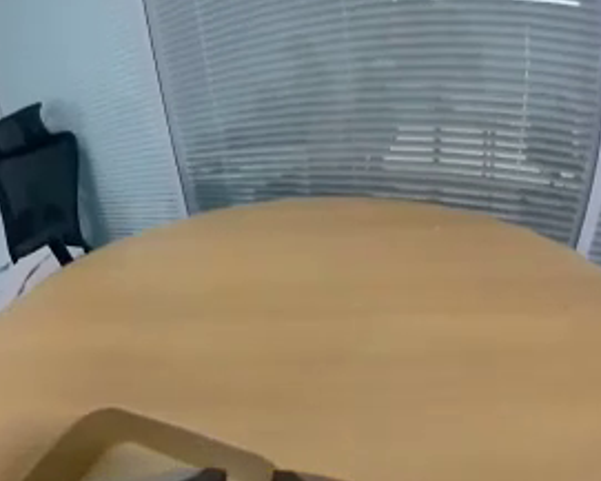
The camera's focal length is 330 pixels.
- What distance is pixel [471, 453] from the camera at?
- approx. 20.6 centimeters
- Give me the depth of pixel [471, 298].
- approx. 39.5 centimeters
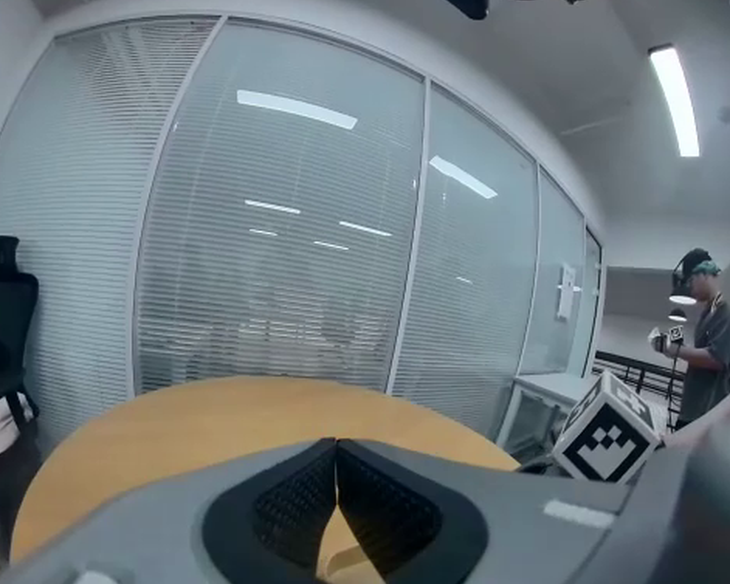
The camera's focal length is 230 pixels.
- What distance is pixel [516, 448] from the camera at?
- approx. 161.1 centimeters
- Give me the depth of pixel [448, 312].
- approx. 118.6 centimeters
